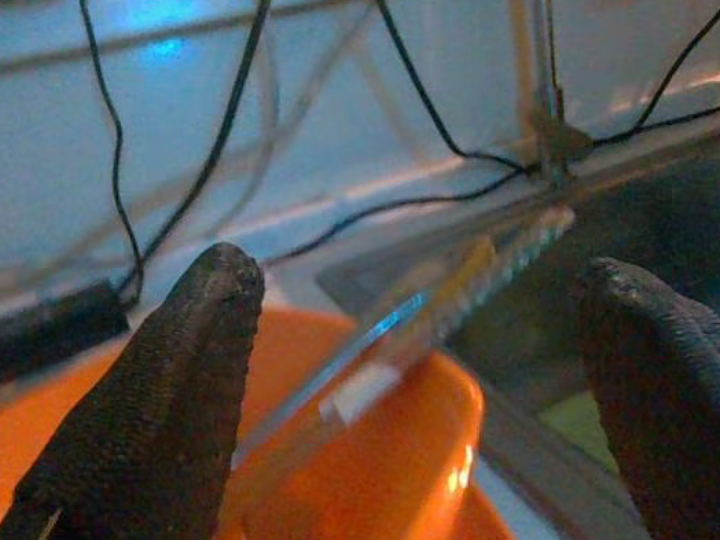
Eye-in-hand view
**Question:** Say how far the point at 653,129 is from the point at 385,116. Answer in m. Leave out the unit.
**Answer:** 0.308

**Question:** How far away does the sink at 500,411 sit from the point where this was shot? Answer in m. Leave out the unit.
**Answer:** 0.245

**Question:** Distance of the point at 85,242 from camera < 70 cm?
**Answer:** Yes.

